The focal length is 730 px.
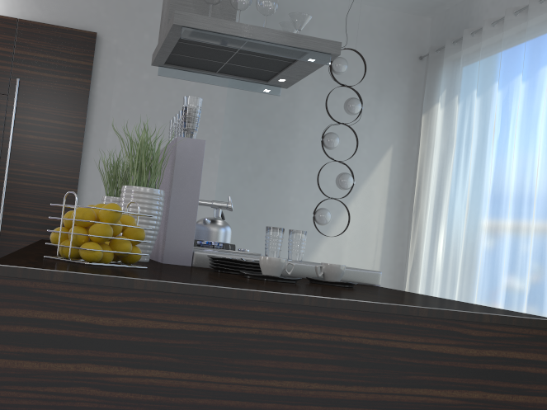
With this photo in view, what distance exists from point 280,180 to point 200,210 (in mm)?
1326

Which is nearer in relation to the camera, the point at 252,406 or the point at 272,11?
the point at 252,406

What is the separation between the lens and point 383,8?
24.5 feet

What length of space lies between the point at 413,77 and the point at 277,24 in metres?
1.51

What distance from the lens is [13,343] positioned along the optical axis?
1.36 metres

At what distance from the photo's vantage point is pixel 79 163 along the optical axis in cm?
569

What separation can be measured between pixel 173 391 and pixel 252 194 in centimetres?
560

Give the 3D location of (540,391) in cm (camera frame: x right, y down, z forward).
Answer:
(61, 42, 167)

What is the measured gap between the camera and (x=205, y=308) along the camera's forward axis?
1.46m

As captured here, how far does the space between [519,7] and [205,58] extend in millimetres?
2947

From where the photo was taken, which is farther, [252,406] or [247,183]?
[247,183]

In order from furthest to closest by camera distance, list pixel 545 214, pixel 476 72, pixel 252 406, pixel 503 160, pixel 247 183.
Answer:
pixel 247 183
pixel 476 72
pixel 503 160
pixel 545 214
pixel 252 406

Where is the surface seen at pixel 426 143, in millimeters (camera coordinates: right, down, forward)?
(1485, -598, 7155)

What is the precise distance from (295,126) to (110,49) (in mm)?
2071

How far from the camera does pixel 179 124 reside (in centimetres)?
271

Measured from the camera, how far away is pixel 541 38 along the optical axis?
18.5ft

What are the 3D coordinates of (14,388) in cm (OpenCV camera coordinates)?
(-49, 35, 136)

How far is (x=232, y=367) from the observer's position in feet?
4.84

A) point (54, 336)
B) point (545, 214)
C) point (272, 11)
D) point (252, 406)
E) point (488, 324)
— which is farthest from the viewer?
point (545, 214)

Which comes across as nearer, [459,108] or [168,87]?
[168,87]

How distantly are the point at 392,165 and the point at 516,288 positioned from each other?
2.27 metres

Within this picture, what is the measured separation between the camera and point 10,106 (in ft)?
18.2

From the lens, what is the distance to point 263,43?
12.7 ft
